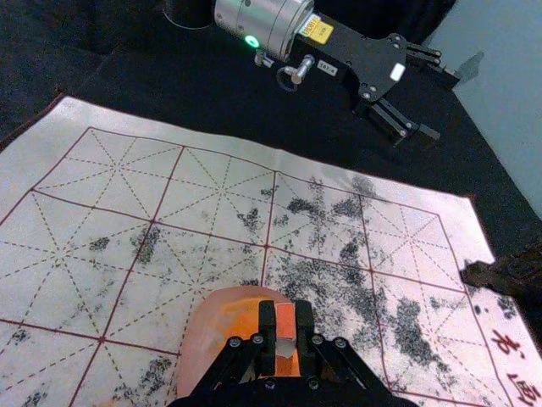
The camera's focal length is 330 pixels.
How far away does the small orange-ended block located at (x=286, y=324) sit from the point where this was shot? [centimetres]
15.6 centimetres
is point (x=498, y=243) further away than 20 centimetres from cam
Yes
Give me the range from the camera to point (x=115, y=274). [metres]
0.241 metres
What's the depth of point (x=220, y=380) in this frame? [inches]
4.8 inches
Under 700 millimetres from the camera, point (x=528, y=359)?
Yes
